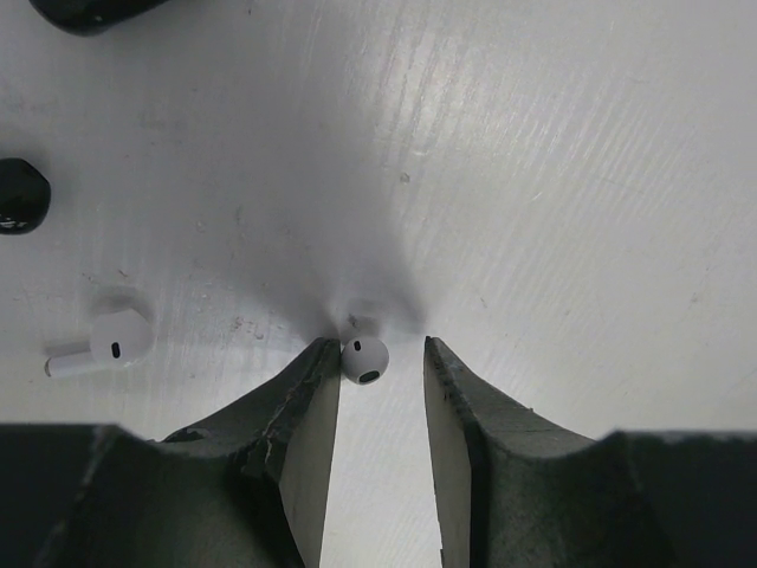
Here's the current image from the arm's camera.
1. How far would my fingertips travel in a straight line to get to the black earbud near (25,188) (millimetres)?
roughly 100 mm
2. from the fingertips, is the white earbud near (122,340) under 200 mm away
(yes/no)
yes
